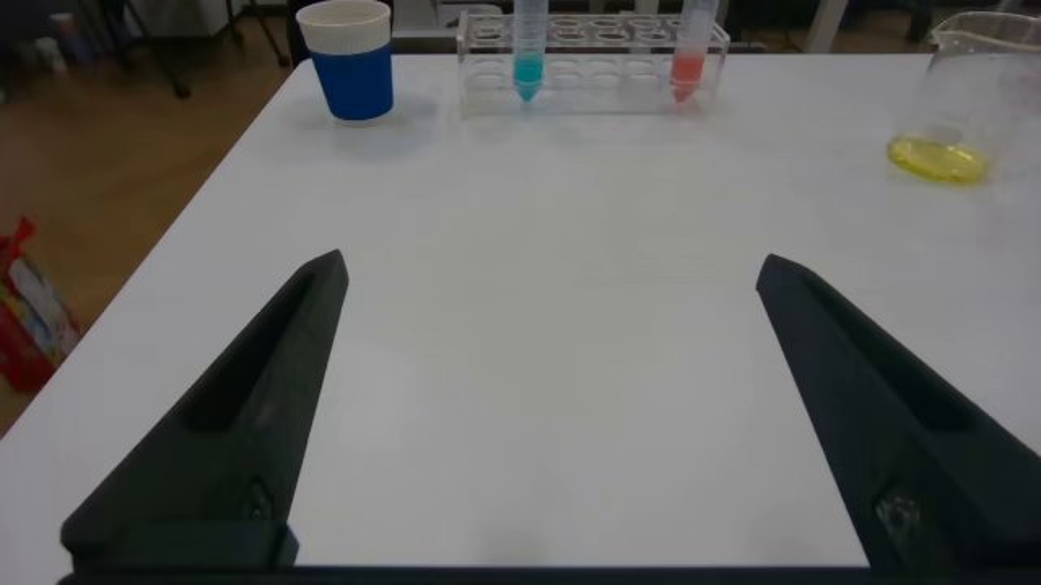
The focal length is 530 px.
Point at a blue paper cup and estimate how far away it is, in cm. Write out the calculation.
Pixel: (352, 75)
Opposite edges: (314, 62), (391, 59)
Apparent size = √((391 - 314)² + (62 - 59)²) = 77 px
Physical size ≈ 6.4 cm
Distance = focal length × physical size / apparent size = 530 × 6.4 / 77 = 44.1 cm
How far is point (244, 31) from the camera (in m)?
2.868
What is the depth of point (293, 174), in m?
0.423
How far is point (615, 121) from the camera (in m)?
0.492
